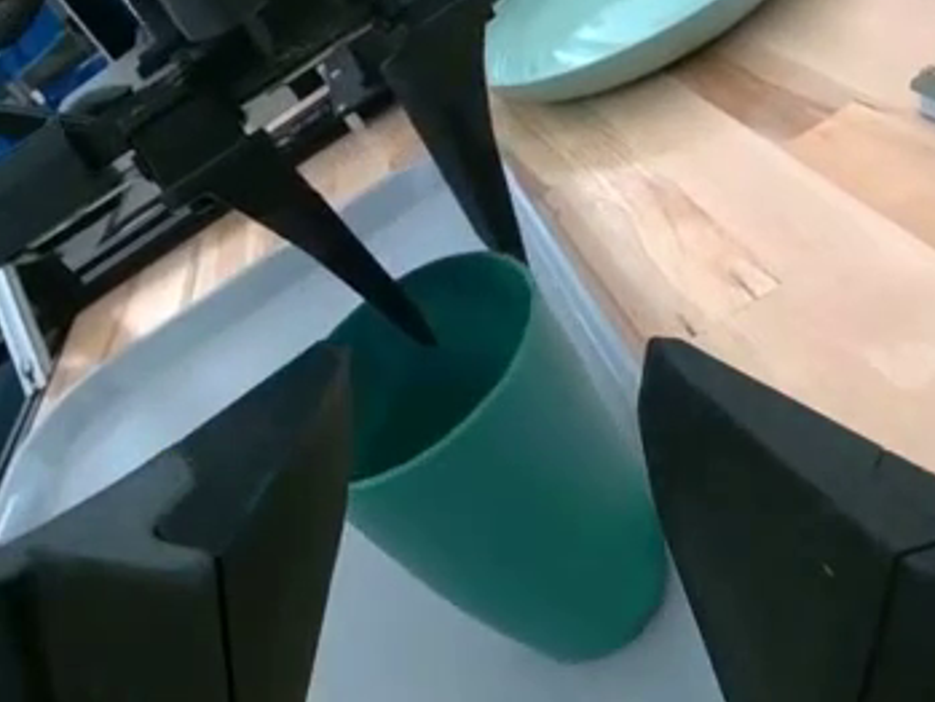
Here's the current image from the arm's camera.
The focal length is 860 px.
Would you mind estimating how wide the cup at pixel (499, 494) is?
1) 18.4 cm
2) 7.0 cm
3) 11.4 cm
2

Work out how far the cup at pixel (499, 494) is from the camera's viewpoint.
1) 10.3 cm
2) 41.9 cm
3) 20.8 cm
3

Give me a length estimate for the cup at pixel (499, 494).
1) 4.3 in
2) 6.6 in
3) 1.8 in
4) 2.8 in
1

